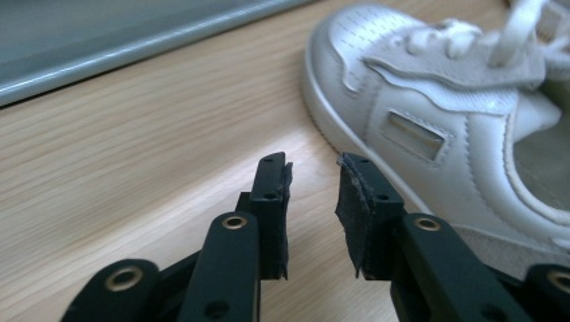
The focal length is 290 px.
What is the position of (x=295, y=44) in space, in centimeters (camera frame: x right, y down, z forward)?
(0.6, -7.5, 18.7)

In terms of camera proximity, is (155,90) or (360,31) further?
(155,90)

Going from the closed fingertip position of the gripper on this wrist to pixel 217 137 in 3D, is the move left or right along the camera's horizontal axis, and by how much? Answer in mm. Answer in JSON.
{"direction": "left", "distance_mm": 44}

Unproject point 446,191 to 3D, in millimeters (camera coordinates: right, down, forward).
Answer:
(60, 11, 108)

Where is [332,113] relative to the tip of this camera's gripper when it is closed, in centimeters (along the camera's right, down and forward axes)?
(1.3, -3.1, 2.7)

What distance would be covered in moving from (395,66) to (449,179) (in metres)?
0.046

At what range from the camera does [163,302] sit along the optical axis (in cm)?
6.0

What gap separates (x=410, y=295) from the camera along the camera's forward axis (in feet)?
0.217

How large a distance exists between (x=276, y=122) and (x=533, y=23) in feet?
0.351

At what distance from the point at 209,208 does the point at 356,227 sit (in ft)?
0.237

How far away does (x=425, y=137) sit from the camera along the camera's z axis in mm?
106

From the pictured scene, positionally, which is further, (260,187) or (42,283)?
(42,283)

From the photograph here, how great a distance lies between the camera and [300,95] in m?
0.167

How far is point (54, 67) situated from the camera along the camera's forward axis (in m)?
0.153

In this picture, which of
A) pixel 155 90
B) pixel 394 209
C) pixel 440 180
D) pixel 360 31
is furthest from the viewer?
pixel 155 90

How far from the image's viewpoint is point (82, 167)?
134 mm

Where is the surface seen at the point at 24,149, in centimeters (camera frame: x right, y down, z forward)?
(-12.2, -0.6, 13.6)

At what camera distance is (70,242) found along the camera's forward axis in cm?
11.8

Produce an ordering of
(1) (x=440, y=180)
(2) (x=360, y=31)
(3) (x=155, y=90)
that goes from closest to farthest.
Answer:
(1) (x=440, y=180)
(2) (x=360, y=31)
(3) (x=155, y=90)

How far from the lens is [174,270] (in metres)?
0.064

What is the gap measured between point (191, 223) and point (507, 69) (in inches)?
5.09

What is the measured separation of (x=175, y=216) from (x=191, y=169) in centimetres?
2.3

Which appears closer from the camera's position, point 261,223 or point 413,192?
point 261,223

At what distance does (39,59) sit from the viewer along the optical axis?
0.159m

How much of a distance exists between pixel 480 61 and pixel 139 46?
166mm

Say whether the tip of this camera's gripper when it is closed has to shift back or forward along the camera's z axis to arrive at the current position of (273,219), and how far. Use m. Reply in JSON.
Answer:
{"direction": "back", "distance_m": 0.039}

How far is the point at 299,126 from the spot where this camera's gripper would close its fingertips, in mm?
50
